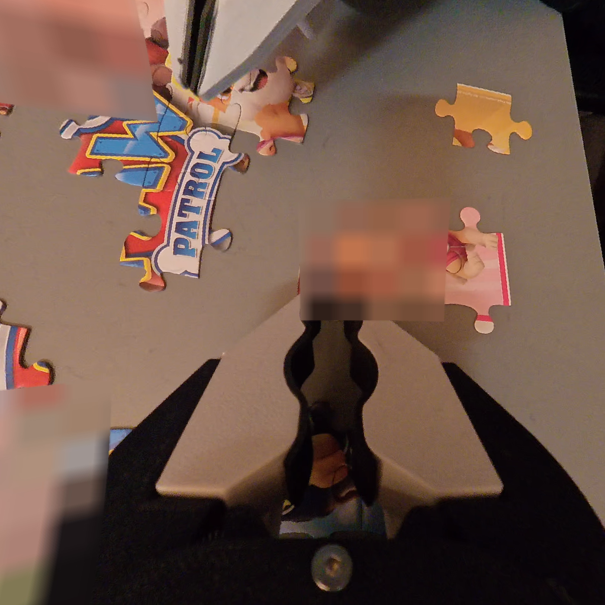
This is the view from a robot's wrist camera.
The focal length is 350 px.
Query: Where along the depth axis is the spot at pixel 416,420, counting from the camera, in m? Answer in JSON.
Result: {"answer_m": 0.074}
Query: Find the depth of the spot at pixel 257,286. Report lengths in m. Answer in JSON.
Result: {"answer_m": 0.158}
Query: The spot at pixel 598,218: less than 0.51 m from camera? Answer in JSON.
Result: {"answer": true}
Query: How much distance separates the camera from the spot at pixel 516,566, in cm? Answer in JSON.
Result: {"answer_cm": 4.7}
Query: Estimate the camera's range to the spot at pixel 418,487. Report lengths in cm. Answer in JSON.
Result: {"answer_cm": 6.1}
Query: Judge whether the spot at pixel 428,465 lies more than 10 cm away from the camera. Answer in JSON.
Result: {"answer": false}
